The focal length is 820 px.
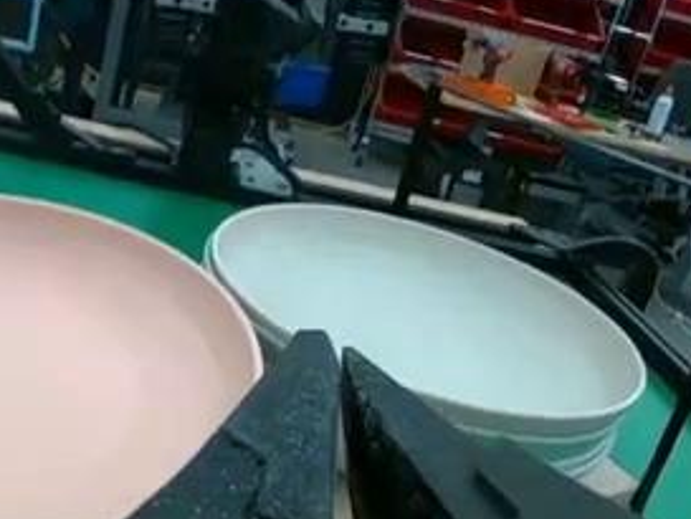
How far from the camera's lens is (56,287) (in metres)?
0.309

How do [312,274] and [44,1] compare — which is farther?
[44,1]

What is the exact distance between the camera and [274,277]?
1.313 ft

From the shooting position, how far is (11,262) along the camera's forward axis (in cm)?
31.1

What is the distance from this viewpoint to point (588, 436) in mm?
321

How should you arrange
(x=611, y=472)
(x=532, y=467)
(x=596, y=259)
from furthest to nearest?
(x=596, y=259) → (x=611, y=472) → (x=532, y=467)

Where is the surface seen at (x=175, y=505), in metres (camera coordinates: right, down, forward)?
(-0.013, 0.019, 0.063)

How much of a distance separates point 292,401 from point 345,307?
1.079 ft

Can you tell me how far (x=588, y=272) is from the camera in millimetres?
797

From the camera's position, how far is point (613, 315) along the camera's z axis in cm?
72.1

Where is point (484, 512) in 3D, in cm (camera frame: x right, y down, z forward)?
(1.0, 1.9, 6.4)

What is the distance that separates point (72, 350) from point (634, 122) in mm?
3692

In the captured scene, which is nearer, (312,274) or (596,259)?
(312,274)

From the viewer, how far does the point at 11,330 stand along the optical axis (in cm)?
29.4

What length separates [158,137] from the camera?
78.9cm

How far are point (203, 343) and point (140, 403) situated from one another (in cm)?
3.0

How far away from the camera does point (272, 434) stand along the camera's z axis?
76 mm

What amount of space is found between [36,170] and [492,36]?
299.3 centimetres

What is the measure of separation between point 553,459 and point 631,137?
3266 millimetres

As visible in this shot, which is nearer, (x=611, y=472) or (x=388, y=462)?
(x=388, y=462)

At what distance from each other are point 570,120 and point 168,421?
10.566 ft

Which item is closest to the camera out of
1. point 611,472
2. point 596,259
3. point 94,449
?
point 94,449

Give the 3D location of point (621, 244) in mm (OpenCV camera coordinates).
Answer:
(258, -15, 815)
